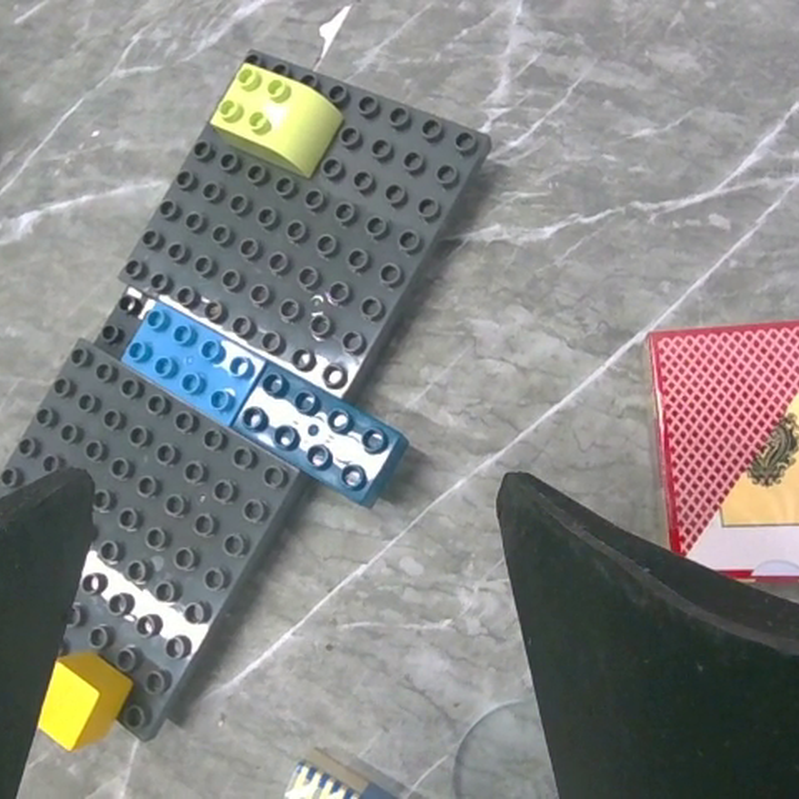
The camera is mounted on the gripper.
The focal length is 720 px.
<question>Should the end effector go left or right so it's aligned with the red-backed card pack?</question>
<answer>Right.</answer>
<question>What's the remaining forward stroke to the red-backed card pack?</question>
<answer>5.3 cm.</answer>
